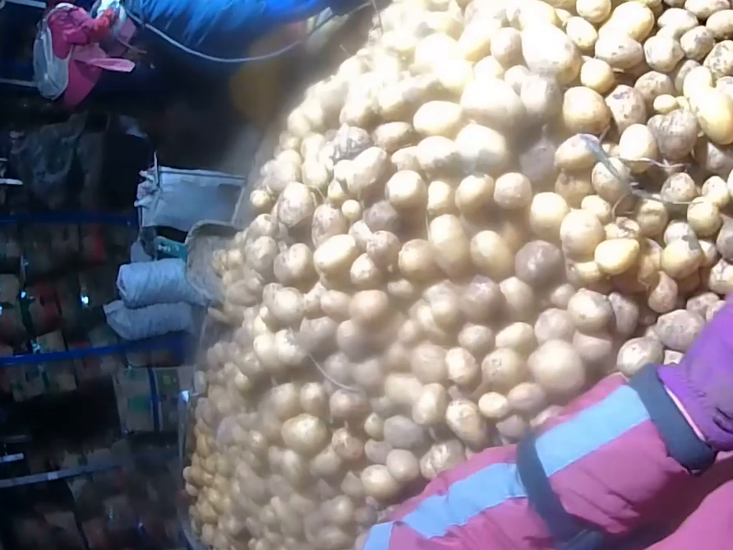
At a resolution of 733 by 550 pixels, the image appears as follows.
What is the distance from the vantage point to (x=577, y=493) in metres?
0.269

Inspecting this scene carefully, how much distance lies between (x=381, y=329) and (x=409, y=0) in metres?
0.476

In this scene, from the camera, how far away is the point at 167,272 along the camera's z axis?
3057 mm

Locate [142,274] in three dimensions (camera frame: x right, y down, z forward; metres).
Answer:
(-1.451, 0.001, 2.993)

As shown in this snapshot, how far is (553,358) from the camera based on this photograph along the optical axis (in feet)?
1.646

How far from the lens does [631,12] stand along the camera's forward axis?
1.464 feet

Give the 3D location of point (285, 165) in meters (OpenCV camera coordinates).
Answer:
(-0.116, -0.145, 0.677)

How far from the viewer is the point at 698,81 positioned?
0.405 meters

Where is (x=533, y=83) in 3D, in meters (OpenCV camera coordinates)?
(0.156, -0.192, 0.456)

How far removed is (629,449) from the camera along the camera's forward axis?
0.253 m

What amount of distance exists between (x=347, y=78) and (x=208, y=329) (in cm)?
74.9

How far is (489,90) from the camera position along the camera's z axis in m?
0.478

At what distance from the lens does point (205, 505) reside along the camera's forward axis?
3.123ft

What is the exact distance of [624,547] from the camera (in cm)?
26.6
